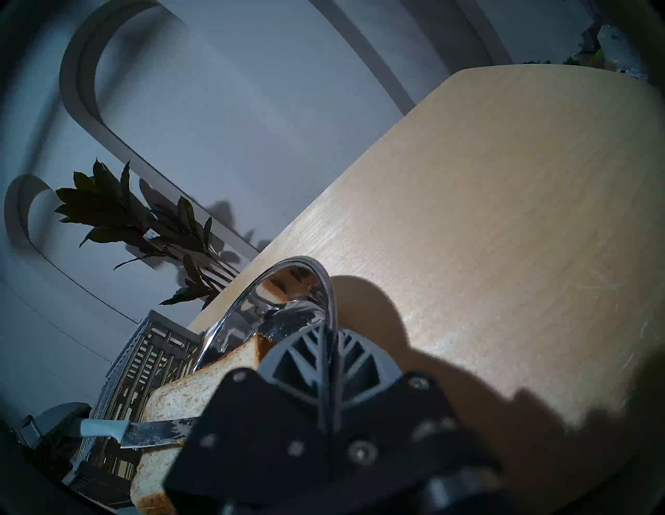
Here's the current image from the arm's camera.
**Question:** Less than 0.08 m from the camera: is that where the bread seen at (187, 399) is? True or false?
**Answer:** false

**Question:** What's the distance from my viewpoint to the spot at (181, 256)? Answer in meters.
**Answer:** 1.50

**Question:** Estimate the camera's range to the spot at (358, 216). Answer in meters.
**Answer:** 0.26

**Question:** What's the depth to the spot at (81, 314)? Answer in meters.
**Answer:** 1.69

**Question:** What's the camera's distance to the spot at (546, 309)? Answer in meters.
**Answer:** 0.09

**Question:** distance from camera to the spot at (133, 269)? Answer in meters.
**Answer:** 1.76

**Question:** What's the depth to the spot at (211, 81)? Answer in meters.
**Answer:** 1.28

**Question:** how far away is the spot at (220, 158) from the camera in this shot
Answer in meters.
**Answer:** 1.51

